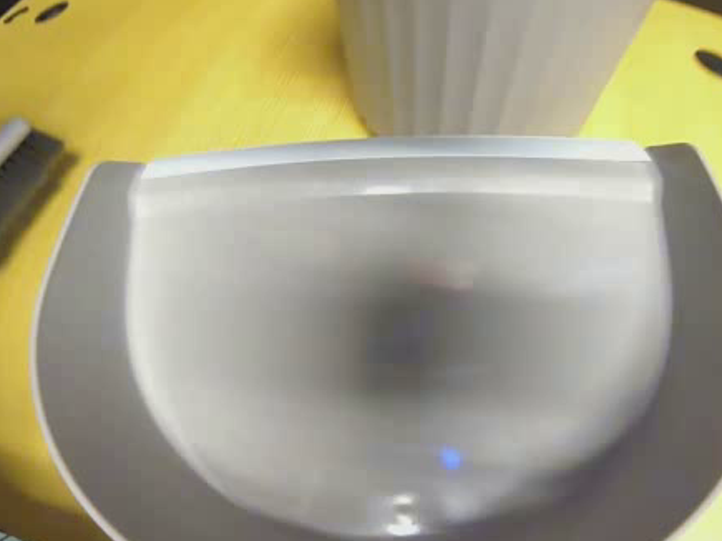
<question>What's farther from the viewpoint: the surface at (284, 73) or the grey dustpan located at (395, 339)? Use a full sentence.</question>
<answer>Out of the surface at (284, 73) and the grey dustpan located at (395, 339), the one further from the camera is the surface at (284, 73).</answer>
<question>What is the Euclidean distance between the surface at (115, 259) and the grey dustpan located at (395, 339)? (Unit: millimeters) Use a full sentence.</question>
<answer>Taking depth into account, the surface at (115, 259) and the grey dustpan located at (395, 339) are 99 mm apart.</answer>
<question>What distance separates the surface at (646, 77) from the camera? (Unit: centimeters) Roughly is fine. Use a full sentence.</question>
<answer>Measured from the camera, the surface at (646, 77) is 42 cm away.</answer>
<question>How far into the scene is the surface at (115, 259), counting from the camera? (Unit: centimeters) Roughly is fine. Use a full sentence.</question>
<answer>From the viewpoint of this photo, the surface at (115, 259) is 17 cm away.</answer>
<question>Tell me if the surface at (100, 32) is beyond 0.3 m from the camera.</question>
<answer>yes</answer>
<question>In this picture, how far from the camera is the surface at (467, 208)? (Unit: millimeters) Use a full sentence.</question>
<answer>Relative to the camera, the surface at (467, 208) sits at a depth of 167 mm.</answer>
